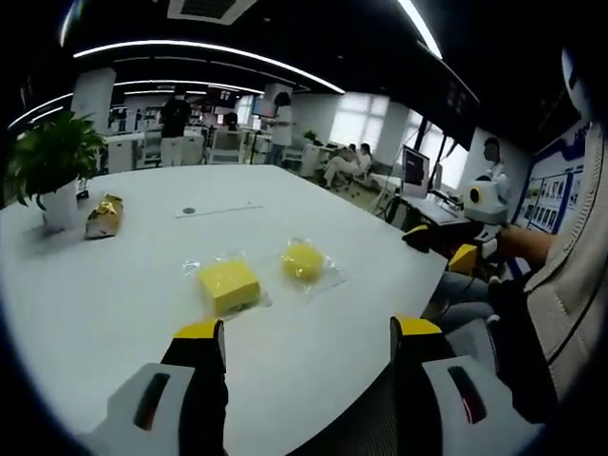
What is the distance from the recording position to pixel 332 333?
29.2 centimetres

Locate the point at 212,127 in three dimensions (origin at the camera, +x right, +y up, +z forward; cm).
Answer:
(-155.0, 161.7, 269.6)

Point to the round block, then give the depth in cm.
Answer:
[304,259], 39.9 cm

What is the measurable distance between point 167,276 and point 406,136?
5155mm

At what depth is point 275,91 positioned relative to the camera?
5.344 metres

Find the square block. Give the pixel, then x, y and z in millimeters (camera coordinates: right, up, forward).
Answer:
(227,283), at (-124, -85, 284)

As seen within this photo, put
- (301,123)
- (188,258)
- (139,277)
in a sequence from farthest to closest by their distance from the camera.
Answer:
(301,123) > (188,258) > (139,277)

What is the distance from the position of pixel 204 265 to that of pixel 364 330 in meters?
0.323

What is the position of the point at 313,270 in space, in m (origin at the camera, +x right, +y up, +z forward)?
(0.011, -0.086, 0.404)

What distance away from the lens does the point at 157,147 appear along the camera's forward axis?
2138 mm

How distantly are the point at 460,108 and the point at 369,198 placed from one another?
357.6 centimetres

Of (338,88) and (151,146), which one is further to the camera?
(338,88)

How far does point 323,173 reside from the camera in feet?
14.914

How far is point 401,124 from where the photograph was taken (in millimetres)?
4108

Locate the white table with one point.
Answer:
(104, 304)

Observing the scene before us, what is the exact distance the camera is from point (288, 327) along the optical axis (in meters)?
0.288

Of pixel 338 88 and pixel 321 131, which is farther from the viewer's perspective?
pixel 321 131

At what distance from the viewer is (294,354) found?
245mm

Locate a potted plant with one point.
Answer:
[53,161]

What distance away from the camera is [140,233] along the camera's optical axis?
0.368 metres

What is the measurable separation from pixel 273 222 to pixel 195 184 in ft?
1.349

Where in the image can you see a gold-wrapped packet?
[104, 218]
